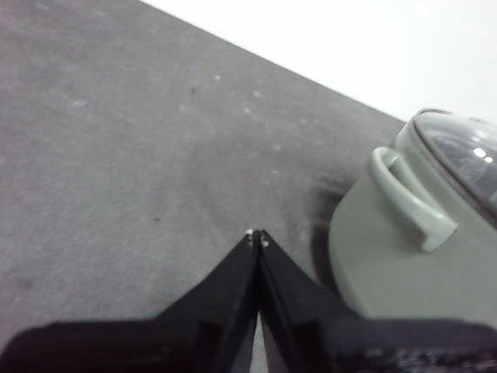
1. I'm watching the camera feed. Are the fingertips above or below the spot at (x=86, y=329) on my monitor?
Above
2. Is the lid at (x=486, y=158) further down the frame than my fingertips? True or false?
False
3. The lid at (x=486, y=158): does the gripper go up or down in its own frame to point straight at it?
Down
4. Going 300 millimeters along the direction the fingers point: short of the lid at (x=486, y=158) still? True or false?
False
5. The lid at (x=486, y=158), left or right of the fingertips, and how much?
Right 215 millimeters
